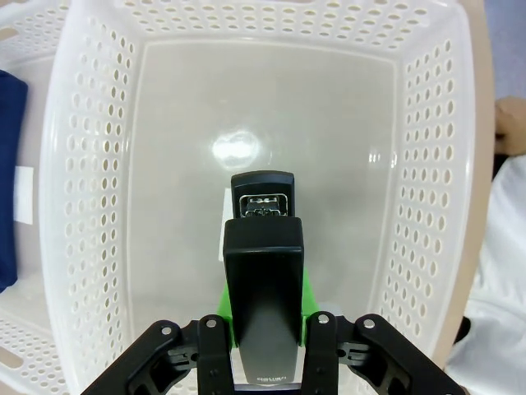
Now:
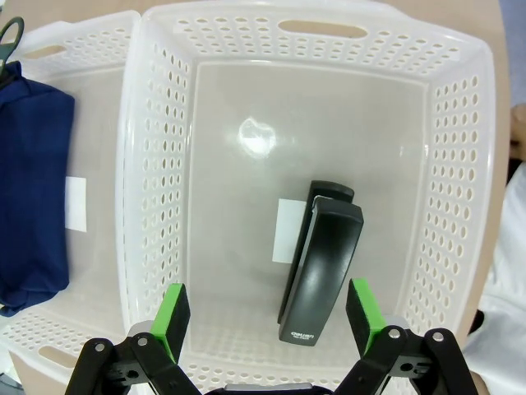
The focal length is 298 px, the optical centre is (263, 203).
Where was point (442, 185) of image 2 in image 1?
[415, 171]
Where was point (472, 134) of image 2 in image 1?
[447, 108]
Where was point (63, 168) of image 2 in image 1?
[13, 157]
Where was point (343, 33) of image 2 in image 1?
out of view
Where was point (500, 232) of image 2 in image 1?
[487, 233]
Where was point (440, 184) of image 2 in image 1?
[412, 171]
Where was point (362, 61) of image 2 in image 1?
[320, 33]
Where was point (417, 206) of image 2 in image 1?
[387, 198]
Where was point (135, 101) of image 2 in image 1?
[63, 75]
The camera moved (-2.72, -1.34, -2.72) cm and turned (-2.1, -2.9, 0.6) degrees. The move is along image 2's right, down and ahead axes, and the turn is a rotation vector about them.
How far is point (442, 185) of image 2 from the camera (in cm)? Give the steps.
Same point in image 1: (415, 171)
Lens distortion: too large to triangulate
Estimated depth ≈ 18.2 cm
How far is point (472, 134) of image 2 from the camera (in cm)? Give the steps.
Same point in image 1: (447, 108)
Lens distortion: too large to triangulate
Estimated depth ≈ 14.9 cm
